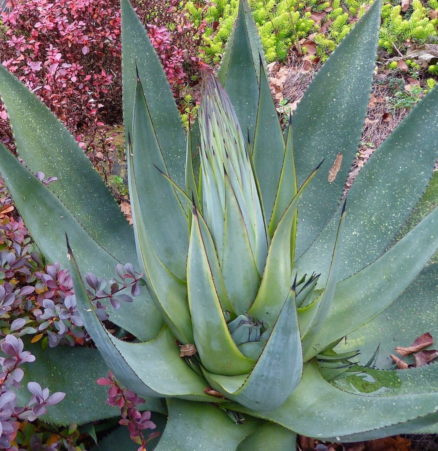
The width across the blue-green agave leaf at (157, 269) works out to 0.094 m.
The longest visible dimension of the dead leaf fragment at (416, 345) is 0.063 m.
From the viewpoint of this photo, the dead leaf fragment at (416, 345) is 1.128 m away.
